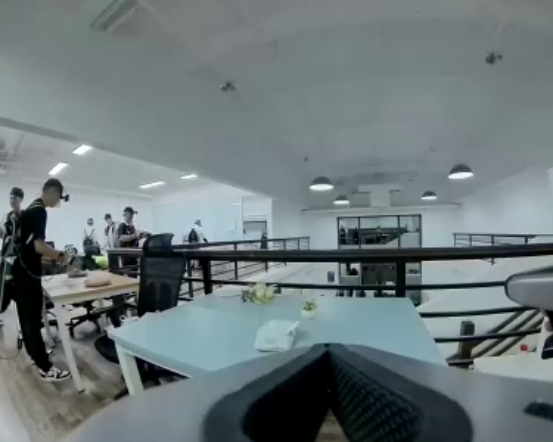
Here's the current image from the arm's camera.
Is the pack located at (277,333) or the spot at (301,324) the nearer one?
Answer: The pack located at (277,333) is the nearer one.
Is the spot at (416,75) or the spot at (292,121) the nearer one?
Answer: The spot at (416,75) is the nearer one.
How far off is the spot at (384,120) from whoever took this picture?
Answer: Maybe 376 cm.
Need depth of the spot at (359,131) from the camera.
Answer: Depth: 429 cm.
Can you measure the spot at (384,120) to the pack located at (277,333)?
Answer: My estimate is 436 cm.
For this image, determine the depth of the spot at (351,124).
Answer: Somewhere near 407 cm.
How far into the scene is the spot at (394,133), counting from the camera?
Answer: It's about 411 cm away.
